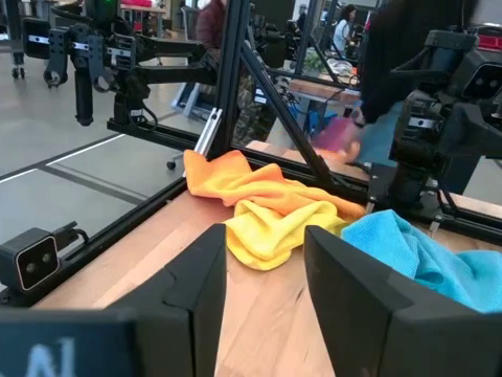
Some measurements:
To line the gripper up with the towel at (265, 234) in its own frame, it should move 2.7 centimeters right and 15.5 centimeters down.
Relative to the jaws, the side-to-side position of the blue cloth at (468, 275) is 28.3 centimeters right.
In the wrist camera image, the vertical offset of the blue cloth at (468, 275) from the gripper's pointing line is 19.7 centimeters down.
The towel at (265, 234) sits 33.3 centimeters from the gripper's fingertips.
